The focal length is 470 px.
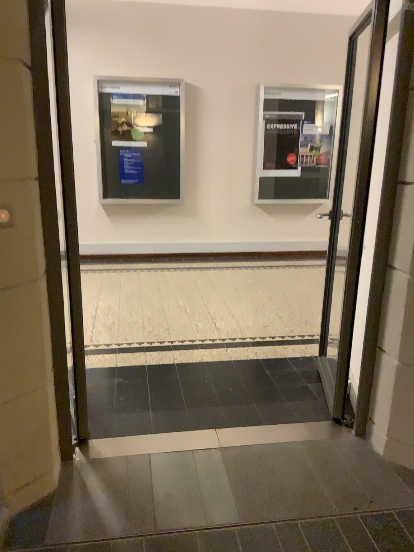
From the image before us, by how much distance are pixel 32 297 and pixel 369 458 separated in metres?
1.71

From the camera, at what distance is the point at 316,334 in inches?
147

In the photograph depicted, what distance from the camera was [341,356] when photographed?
250 centimetres

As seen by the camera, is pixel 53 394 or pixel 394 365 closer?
pixel 53 394

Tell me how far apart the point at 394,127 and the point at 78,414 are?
1.96 metres

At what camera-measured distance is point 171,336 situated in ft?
12.0

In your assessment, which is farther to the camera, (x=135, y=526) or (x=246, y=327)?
(x=246, y=327)

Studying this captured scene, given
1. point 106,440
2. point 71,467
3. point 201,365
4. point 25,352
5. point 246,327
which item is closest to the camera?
point 25,352

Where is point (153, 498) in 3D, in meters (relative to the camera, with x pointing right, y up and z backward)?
(-0.22, -0.93, -1.98)

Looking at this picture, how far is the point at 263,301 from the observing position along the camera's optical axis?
14.7 feet

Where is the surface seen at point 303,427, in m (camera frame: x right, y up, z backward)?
(0.51, -0.80, -2.49)

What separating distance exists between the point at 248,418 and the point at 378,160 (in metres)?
1.49

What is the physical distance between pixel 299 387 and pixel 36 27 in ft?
7.73

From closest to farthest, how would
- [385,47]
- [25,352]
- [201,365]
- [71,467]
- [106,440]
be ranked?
[25,352], [385,47], [71,467], [106,440], [201,365]

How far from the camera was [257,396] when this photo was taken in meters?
2.83

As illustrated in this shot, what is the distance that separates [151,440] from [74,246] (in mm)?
1044

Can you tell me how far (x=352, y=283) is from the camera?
2.39 m

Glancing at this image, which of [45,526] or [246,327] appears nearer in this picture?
[45,526]

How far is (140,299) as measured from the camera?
14.8 ft

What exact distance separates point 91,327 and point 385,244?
2.46 metres

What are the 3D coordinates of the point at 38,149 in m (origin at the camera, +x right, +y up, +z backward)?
(-0.65, 0.49, -1.80)

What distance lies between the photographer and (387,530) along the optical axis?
6.12 ft

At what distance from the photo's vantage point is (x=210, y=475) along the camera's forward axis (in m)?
2.12
